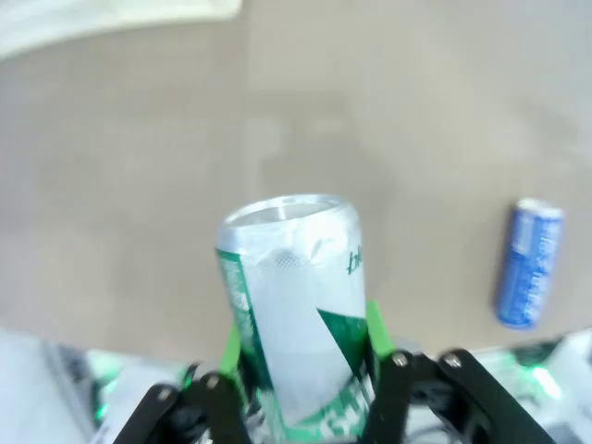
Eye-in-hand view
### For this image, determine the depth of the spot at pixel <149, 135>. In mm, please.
274 millimeters.

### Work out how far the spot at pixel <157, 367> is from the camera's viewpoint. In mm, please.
492 millimeters.

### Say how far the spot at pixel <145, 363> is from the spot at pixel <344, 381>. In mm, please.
496 millimeters.

